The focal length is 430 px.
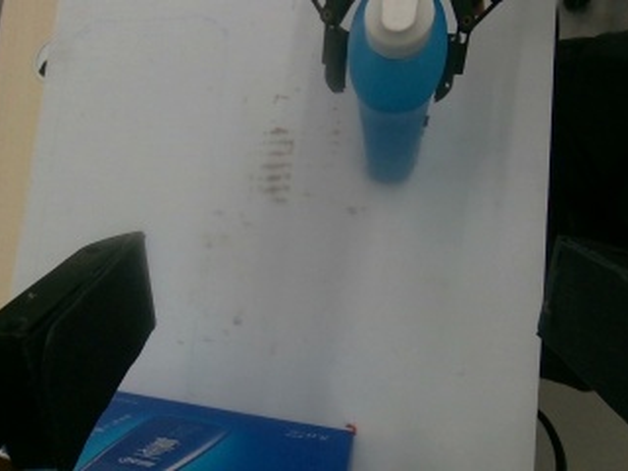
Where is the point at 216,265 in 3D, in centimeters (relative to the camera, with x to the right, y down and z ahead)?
(-9.1, 2.8, 39.6)

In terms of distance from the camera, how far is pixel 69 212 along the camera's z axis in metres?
0.426

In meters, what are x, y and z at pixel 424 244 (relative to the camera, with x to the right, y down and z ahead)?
(0.096, 0.008, 0.371)

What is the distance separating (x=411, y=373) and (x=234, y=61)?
1.096ft

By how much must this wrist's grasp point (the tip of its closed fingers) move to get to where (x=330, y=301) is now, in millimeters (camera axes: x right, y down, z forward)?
(8, 50, 263)

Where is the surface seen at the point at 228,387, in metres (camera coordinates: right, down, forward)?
(-0.077, 0.137, 0.381)

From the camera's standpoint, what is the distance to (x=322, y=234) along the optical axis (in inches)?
15.14

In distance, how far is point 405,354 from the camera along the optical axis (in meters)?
0.363

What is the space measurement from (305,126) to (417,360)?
0.231 m

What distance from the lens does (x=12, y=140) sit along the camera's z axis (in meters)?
0.462

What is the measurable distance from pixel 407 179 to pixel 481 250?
0.087 metres

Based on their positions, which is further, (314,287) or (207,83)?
(207,83)

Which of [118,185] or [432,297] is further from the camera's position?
[118,185]

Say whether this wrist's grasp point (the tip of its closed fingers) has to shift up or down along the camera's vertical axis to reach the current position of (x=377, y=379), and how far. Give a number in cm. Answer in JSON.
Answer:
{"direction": "down", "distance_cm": 11.5}

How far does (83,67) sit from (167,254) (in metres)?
0.225

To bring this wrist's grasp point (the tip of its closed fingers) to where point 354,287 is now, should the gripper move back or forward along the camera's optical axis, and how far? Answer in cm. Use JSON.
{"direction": "forward", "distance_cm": 26.1}

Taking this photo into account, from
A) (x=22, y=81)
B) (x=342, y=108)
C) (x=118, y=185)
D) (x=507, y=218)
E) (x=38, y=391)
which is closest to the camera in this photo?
(x=38, y=391)

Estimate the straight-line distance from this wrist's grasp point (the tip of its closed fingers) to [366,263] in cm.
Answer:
26.6

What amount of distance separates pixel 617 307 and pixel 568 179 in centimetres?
50.1

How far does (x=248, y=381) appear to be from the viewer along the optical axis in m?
0.379

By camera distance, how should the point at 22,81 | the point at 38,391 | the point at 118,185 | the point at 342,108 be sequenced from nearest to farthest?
the point at 38,391
the point at 342,108
the point at 118,185
the point at 22,81

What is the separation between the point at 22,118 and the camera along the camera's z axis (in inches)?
18.28

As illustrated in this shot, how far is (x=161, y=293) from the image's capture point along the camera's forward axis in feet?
1.316

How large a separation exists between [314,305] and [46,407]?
12.69 inches

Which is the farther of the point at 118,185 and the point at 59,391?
the point at 118,185

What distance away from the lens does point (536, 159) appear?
0.366 metres

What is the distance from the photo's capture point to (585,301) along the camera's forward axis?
0.266ft
